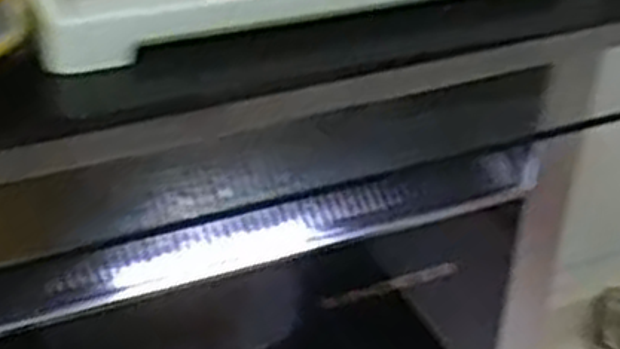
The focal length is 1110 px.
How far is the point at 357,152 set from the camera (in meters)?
0.712

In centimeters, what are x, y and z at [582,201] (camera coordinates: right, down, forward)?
(27.0, 2.7, 108.7)

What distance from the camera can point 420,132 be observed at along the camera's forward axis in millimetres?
719

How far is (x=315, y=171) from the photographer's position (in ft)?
2.327

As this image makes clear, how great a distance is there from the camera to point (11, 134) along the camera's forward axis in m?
0.544

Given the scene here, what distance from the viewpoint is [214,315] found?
884 millimetres

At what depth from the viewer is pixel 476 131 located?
0.725m

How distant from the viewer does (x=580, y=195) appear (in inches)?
42.46

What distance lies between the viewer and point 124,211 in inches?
26.48

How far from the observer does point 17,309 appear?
0.653 m
